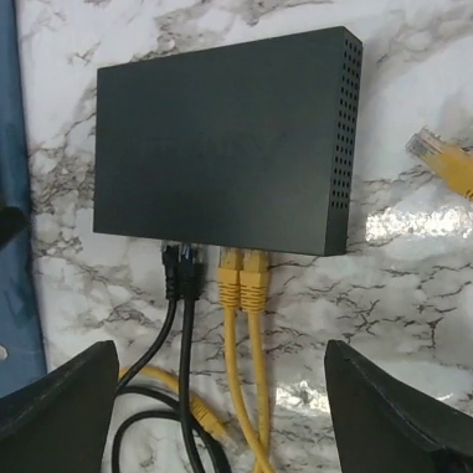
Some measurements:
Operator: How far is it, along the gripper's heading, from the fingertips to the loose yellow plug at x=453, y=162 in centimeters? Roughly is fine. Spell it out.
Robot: seven centimetres
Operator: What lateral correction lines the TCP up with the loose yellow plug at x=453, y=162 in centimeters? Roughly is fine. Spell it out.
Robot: right nine centimetres
